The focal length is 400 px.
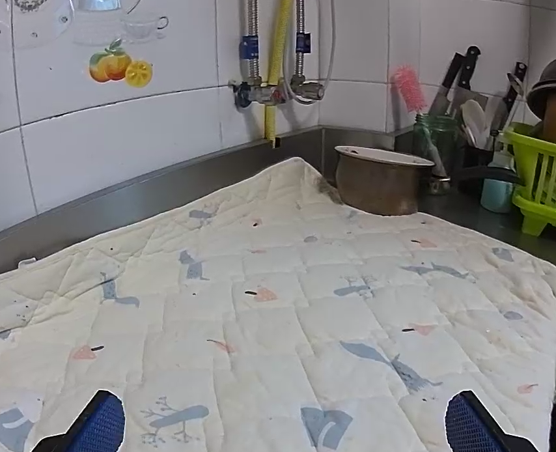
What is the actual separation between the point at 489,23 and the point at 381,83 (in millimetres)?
349

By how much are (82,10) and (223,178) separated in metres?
0.345

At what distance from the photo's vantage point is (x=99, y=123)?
458 millimetres

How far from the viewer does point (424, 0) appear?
853mm

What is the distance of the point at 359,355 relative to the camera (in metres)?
0.349

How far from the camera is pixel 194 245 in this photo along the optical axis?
569mm

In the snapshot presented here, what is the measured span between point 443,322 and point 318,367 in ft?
0.497

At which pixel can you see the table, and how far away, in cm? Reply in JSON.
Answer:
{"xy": [178, 185], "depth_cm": 56.4}

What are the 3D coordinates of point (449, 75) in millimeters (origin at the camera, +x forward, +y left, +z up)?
(886, -417, 386)

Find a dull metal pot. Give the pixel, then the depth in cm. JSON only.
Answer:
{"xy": [379, 179], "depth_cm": 65.9}

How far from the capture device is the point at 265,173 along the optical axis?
0.718 meters

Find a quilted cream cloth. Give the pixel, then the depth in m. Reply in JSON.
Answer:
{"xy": [256, 329], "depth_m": 0.392}

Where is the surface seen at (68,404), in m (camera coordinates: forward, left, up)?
(0.286, 0.183, -0.146)

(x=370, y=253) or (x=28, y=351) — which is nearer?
(x=28, y=351)

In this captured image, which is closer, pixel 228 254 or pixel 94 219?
pixel 94 219

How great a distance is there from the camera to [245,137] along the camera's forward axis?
0.702 m

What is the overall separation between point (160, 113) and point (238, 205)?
0.204 metres

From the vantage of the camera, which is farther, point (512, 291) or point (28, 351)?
point (512, 291)

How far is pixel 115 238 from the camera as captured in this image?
1.561 feet

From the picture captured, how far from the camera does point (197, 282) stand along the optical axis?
47.7cm
